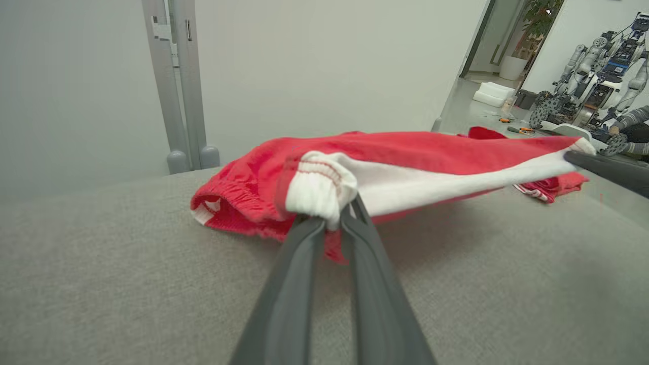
Looking at the spot at 530,344 and the grey upright post at 192,88, what sits nearer the lens is the spot at 530,344.
Looking at the spot at 202,351 and the spot at 278,92, the camera sits closer to the spot at 202,351.
As the crow flies, the grey upright post at 192,88 to the spot at 530,344 is 61.4 centimetres.
The spot at 130,61 is at a depth of 42.4 centimetres.
The spot at 471,263 and the spot at 278,92 are 53.8 centimetres apart.
The distance between the lens and the spot at 473,249 is 24.2 centimetres.
